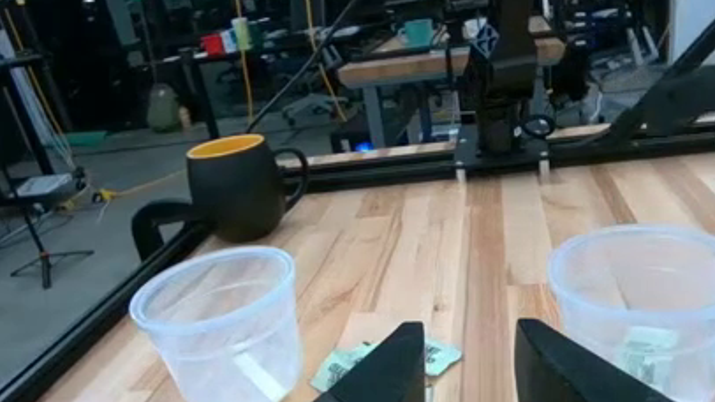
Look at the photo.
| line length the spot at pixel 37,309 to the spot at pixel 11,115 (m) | 2.40 |
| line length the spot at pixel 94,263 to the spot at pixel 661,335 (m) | 3.42 |
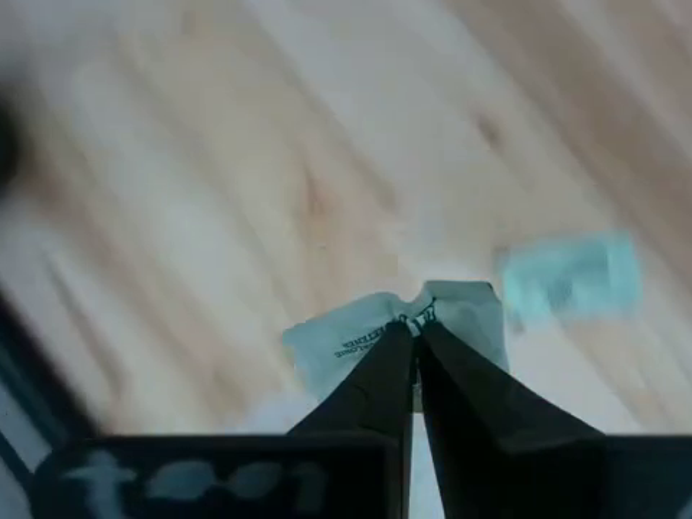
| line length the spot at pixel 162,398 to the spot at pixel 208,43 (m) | 0.20 |
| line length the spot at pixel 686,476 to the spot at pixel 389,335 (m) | 0.07 |
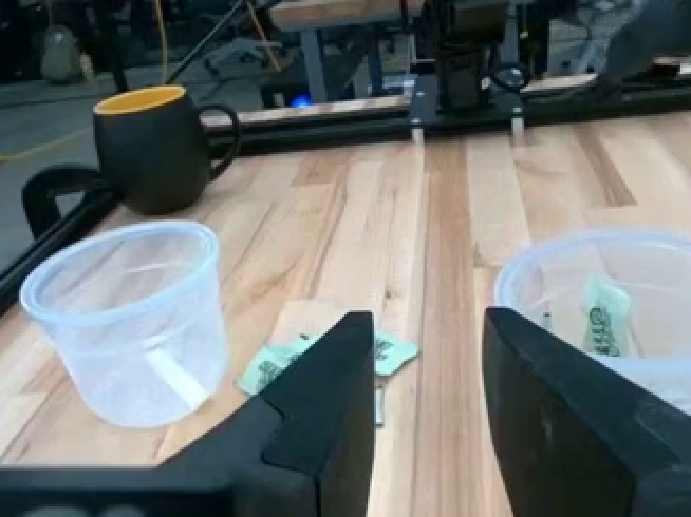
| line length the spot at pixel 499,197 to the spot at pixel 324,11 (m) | 1.43 |
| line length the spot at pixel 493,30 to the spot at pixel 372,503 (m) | 0.51 |
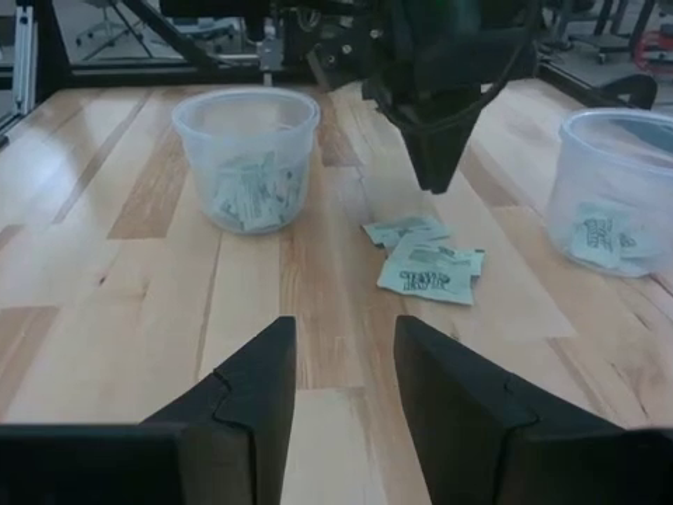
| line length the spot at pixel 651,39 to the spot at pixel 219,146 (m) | 4.63 |
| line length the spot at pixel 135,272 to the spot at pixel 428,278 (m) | 0.20 |
